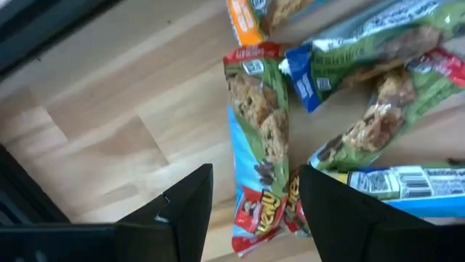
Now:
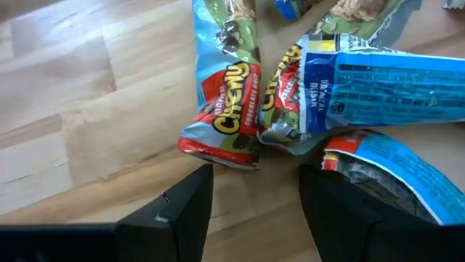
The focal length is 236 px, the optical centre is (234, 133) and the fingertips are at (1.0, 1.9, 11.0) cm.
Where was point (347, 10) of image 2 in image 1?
[358, 142]
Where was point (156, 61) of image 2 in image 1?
[196, 140]
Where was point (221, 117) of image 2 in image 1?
[260, 231]
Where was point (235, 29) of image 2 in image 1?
[271, 169]
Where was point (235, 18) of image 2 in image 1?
[272, 160]
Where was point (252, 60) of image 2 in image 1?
[283, 194]
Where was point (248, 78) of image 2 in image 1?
[279, 208]
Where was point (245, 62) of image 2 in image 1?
[277, 197]
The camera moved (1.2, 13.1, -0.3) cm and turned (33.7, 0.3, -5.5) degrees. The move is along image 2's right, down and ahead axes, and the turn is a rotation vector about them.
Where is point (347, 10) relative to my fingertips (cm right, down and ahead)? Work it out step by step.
Match in image 1: (358, 142)
Lens distortion: small
Without the rotation = (358, 142) rotated by (-33.7, -0.3, 5.5) degrees = (378, 320)
Parallax in y = 320 - 10 = 310 px
Pixels from centre = 320 - 133 = 187 px
Depth = (focal length * move down - pixels from centre * move ahead) / parallax = (236 * 13.1 - 187 * (-0.3)) / 310 = (3091.6 - (-56.1)) / 310 = 3147.7 / 310 = 10.2 cm
Right of the camera = (x - centre x) * depth / focal length = (347 - 234) * 10.2 / 236 = 4.9 cm
Down from the camera = (y - centre y) * depth / focal length = (10 - 133) * 10.2 / 236 = -5.3 cm
From the fingertips = (right, down, depth) - fingertips = (4.9, -5.3, 10.2) - (1.0, 1.9, 11.0) = (3.9, -7.2, -0.8) cm
If I closed now, would that point be between the fingertips? no
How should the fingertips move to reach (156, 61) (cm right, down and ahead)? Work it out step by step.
Match in image 1: (196, 140)
Lens distortion: small
Without the rotation = (196, 140) rotated by (-33.7, -0.3, 5.5) degrees = (178, 295)
Parallax in y = 295 - 61 = 234 px
Pixels from centre = 295 - 133 = 162 px
Depth = (focal length * move down - pixels from centre * move ahead) / parallax = (236 * 13.1 - 162 * (-0.3)) / 234 = (3091.6 - (-48.6)) / 234 = 3140.2 / 234 = 13.4 cm
Right of the camera = (x - centre x) * depth / focal length = (156 - 234) * 13.4 / 236 = -4.4 cm
Down from the camera = (y - centre y) * depth / focal length = (61 - 133) * 13.4 / 236 = -4.1 cm
From the fingertips = (right, down, depth) - fingertips = (-4.4, -4.1, 13.4) - (1.0, 1.9, 11.0) = (-5.4, -6.0, 2.4) cm
If I closed now, would that point be between the fingertips? no
